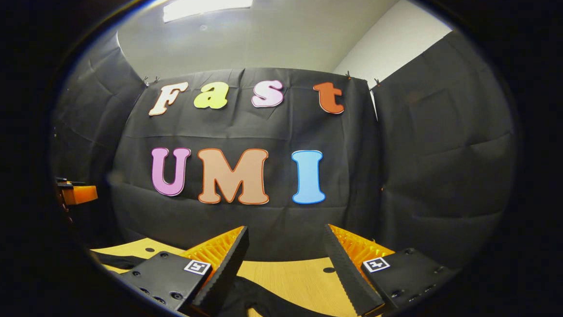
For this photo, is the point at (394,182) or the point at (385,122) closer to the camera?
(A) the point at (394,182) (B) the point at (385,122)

A

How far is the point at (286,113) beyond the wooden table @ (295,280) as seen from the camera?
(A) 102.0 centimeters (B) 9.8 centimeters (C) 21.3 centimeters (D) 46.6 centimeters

D

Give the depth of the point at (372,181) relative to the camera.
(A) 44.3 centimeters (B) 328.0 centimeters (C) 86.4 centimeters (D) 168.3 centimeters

C

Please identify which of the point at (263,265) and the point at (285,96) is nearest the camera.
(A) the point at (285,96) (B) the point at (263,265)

B

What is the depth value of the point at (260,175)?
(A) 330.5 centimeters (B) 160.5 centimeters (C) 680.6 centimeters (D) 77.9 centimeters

D

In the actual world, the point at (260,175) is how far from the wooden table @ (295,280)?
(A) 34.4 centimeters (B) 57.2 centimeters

B

